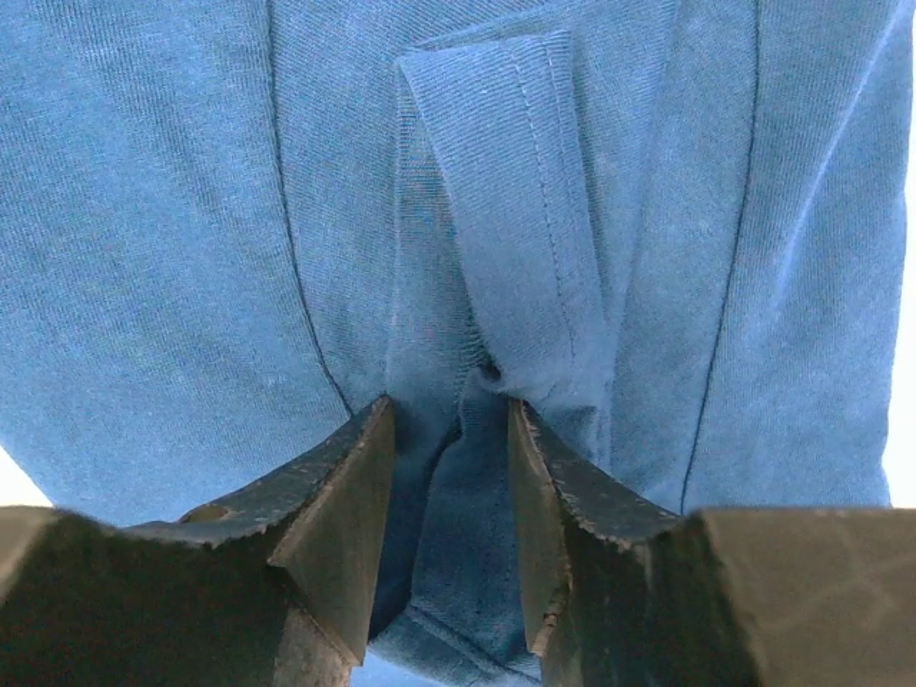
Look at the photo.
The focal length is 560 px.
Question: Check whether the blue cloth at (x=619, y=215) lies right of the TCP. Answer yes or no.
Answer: yes

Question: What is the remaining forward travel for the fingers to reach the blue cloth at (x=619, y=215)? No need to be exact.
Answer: 2 cm

